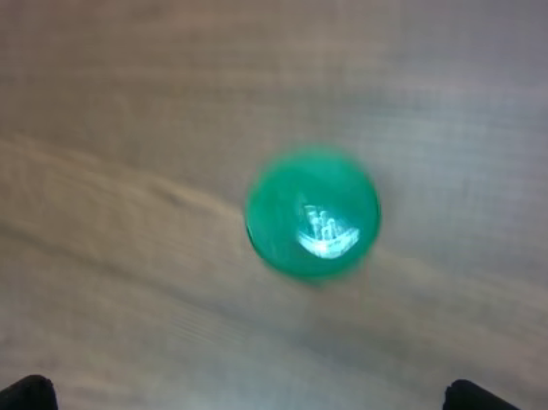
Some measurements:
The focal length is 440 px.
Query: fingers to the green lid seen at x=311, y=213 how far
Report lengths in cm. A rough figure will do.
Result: Approximately 12 cm.
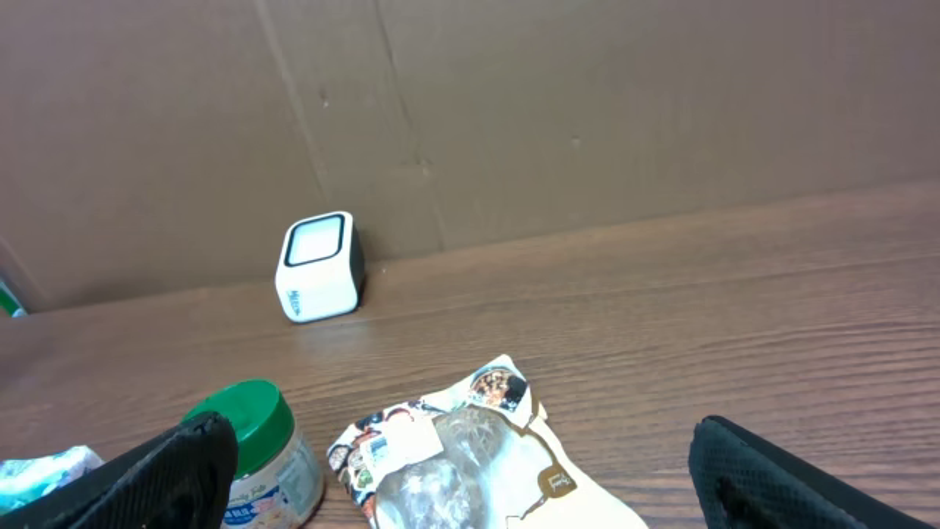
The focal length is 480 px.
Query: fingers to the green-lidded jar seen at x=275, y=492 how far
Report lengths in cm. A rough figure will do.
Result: Approximately 24 cm.
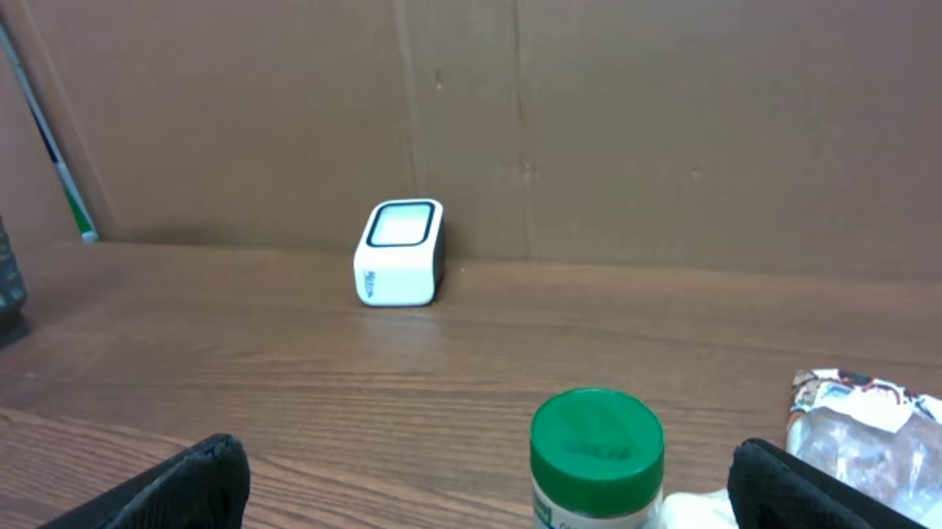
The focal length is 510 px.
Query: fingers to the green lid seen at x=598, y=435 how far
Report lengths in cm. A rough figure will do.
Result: Approximately 16 cm.
